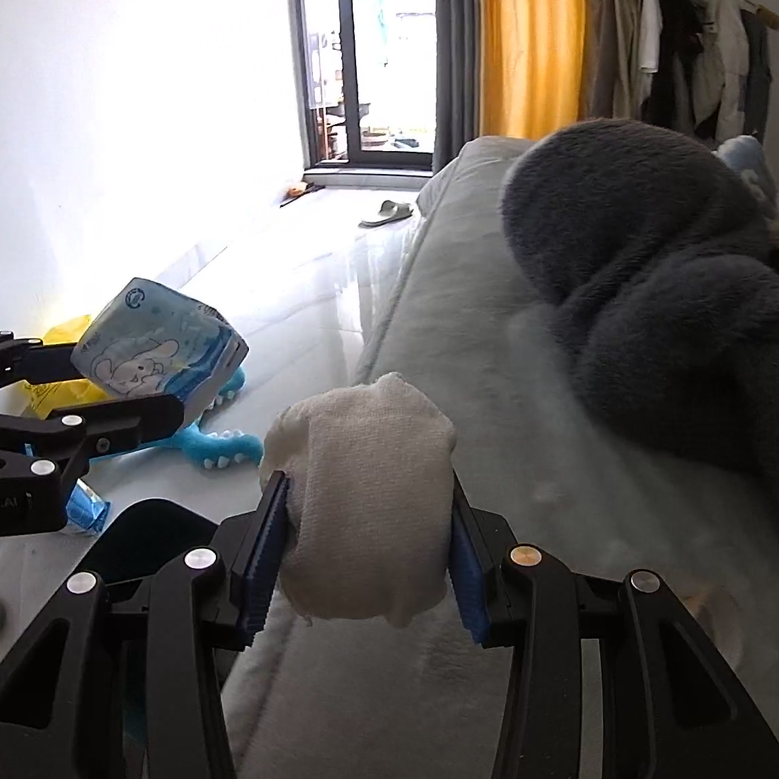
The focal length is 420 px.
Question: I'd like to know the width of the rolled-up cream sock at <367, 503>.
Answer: Around 42mm across.

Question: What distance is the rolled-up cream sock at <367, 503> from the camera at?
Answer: Approximately 96mm.

